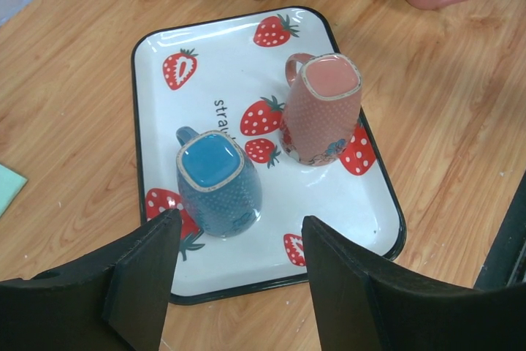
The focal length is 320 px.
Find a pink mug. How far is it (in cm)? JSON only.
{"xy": [324, 100], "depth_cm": 27.0}
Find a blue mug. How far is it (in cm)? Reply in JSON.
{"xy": [218, 179], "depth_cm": 24.6}
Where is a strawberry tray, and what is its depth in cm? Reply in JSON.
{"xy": [207, 66], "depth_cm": 41.9}
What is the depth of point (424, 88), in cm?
39.1
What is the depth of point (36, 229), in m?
0.35
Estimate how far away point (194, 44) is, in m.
0.43
